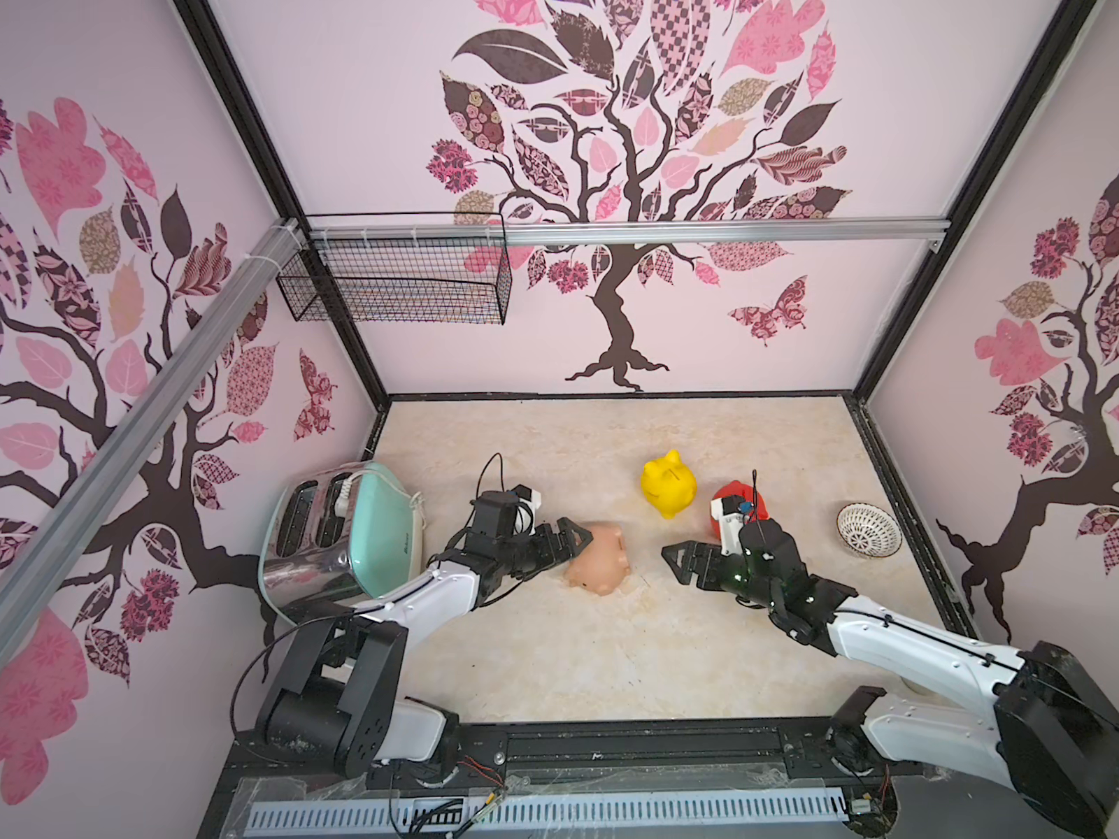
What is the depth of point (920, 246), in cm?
100.8
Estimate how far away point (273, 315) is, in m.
0.858
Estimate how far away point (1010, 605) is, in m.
0.843
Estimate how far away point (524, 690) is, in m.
0.817
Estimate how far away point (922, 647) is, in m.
0.514
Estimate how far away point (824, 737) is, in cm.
76.5
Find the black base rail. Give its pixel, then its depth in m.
(773, 760), 0.755 m
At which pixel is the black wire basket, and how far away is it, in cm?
(378, 282), 123.3 cm
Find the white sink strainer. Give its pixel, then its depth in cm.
(871, 530), 97.7 cm
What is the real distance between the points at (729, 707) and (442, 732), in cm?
43.5
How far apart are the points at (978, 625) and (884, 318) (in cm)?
65.1
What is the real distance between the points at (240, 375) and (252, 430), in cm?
9.1
